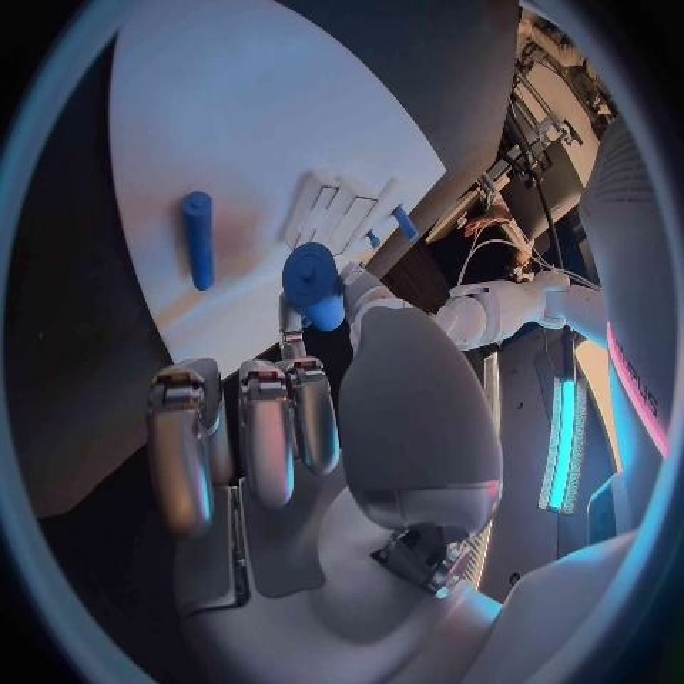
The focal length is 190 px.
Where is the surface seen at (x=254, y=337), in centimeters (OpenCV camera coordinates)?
(-12.1, -0.6, 26.9)

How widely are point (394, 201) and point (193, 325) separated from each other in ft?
0.79

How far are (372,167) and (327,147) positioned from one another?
0.197 ft

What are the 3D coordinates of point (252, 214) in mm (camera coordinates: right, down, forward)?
(-52, -63, 102)

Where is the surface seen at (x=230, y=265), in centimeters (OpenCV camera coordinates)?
(-7.7, -4.4, 12.3)

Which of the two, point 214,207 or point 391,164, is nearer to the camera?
point 214,207

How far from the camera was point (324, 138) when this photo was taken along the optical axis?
0.289ft

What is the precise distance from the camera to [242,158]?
2.72 inches

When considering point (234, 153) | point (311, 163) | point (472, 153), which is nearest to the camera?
point (234, 153)

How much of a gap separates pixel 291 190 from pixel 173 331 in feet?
0.41

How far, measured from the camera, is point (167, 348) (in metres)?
0.13

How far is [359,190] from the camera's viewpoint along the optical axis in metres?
0.13

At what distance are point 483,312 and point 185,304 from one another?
431 mm

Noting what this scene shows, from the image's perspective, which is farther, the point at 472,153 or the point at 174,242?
the point at 472,153

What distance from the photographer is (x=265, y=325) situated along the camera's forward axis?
26.9 cm

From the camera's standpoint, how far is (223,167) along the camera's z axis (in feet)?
0.21

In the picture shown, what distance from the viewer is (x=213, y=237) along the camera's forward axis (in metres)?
0.09

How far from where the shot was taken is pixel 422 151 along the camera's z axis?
15.6cm

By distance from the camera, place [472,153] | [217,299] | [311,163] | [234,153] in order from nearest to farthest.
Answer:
[234,153] < [311,163] < [217,299] < [472,153]

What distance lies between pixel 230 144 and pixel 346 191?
8.8cm

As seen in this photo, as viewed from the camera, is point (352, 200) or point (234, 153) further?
point (352, 200)

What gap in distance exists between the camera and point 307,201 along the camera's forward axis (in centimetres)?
11.6

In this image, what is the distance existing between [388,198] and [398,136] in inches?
2.83
